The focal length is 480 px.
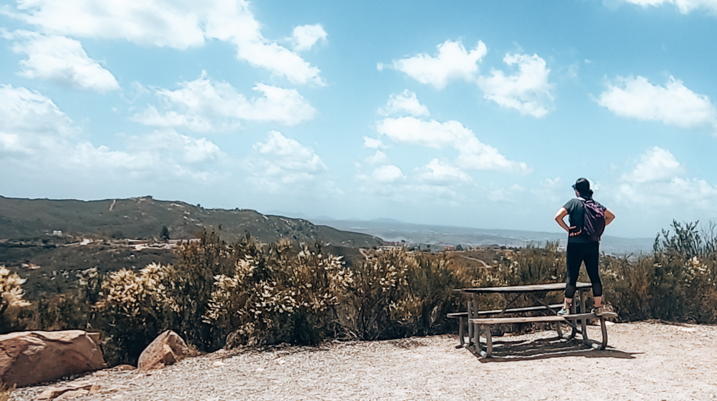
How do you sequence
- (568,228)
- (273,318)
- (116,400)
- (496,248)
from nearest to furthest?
(116,400), (568,228), (273,318), (496,248)

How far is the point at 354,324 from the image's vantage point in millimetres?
8602

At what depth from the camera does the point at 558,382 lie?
518 centimetres

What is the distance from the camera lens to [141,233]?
229 ft

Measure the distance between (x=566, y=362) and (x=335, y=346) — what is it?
352 cm

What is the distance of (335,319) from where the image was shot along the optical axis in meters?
8.61

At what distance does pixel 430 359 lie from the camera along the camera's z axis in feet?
22.0

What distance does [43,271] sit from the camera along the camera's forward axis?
3170 cm

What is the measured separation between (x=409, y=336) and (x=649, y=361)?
3.77 m

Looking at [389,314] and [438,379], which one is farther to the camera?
[389,314]

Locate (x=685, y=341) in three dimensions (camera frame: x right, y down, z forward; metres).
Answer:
(5.22, 2.25, 7.63)

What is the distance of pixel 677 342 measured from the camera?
7480 millimetres

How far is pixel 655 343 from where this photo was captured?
738 centimetres

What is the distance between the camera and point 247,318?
8.18 m

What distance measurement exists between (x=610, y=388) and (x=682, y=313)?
21.7 ft

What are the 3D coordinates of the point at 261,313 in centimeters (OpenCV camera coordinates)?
(-163, 190, 800)

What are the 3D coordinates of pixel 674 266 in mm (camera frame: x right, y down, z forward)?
(6885, 1430, 10406)

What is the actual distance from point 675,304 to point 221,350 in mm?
9113

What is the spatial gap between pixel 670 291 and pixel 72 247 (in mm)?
47104

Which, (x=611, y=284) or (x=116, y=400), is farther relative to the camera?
(x=611, y=284)

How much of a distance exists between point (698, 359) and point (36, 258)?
44943 mm

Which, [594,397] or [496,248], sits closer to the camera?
[594,397]

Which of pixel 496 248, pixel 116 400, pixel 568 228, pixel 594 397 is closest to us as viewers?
pixel 594 397
